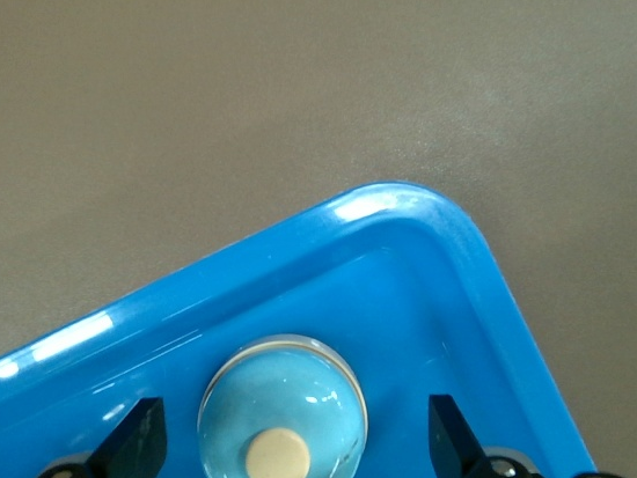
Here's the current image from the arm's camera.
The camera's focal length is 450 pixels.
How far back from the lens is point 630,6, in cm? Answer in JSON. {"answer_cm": 19.6}
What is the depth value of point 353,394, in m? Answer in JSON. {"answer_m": 0.160}
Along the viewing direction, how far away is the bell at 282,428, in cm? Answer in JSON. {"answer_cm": 14.0}
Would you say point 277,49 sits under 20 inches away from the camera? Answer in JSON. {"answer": true}
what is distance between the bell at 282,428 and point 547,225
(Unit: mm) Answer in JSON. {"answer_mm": 138}
